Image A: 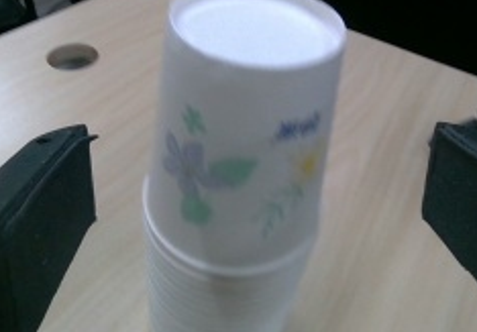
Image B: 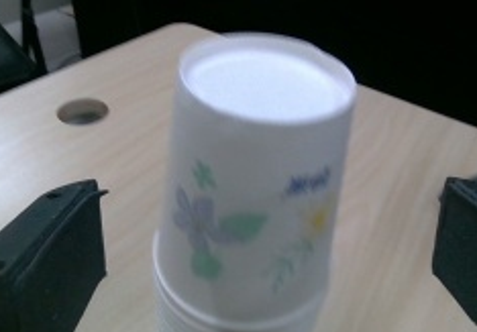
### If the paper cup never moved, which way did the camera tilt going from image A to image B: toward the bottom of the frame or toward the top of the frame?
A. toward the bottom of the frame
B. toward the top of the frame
B. toward the top of the frame

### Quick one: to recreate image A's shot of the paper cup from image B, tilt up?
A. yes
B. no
B. no

